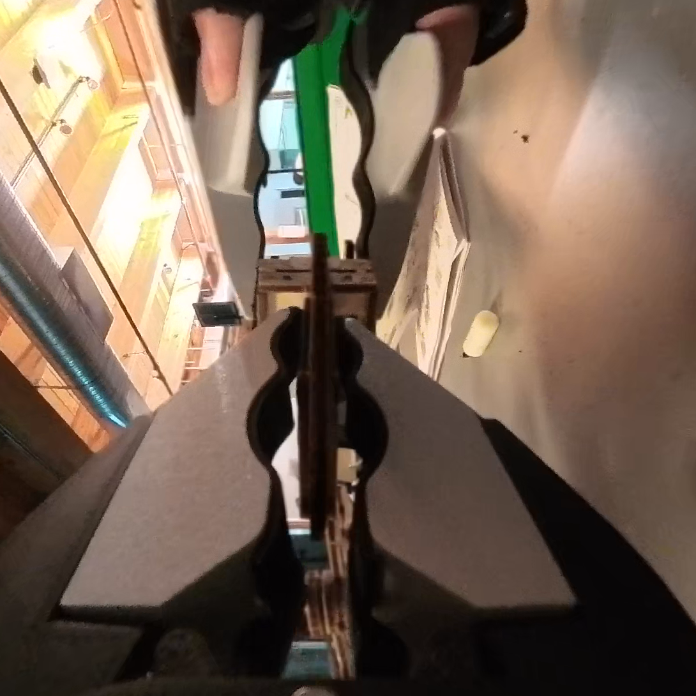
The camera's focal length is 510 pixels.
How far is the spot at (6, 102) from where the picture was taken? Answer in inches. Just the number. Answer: 139.1
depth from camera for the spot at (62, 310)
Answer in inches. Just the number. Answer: 126.4
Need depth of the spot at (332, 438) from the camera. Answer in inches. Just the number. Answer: 4.7
